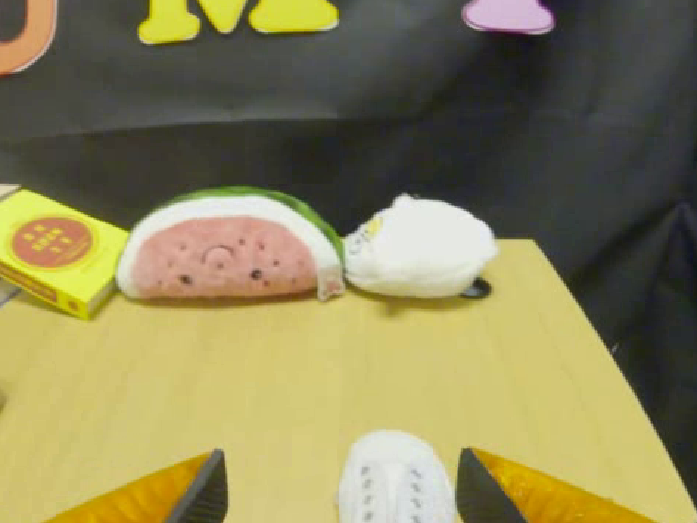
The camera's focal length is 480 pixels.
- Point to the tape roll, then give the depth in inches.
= not in the image
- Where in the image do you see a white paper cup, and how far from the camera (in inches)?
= can't see any white paper cup
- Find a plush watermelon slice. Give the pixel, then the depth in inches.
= <230, 246>, 22.3 inches
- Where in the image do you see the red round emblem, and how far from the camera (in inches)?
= <41, 251>, 22.9 inches
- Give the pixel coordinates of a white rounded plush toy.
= <419, 246>
